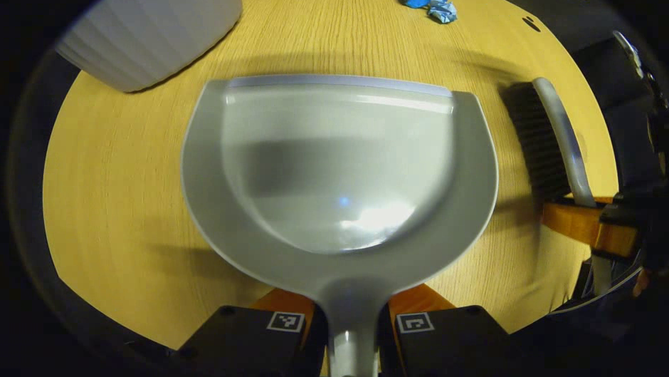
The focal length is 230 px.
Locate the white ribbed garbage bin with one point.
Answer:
(159, 8)

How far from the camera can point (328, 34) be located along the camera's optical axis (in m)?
0.16

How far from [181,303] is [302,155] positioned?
0.621ft

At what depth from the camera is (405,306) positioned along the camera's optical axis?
86 millimetres

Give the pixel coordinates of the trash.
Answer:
(432, 3)

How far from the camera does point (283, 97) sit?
0.14m

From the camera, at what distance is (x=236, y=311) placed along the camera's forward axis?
7.6cm

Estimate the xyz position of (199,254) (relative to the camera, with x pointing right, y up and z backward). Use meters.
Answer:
(-0.108, -0.059, -0.152)

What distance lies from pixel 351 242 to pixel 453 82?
17.3 centimetres

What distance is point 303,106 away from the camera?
0.14 meters

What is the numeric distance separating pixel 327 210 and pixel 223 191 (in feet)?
0.23

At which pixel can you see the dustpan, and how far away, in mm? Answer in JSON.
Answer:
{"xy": [340, 166], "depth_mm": 147}

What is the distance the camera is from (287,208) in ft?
0.48

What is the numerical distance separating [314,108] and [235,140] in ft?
0.20

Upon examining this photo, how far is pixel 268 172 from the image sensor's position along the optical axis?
14.7cm

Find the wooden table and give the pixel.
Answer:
(130,209)

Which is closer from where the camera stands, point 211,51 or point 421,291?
point 421,291

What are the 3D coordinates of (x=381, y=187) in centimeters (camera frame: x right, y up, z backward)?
(3.1, 0.0, -14.7)

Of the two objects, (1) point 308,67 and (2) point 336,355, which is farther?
(1) point 308,67

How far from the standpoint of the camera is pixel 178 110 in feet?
0.52

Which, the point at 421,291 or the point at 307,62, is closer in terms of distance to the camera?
the point at 421,291
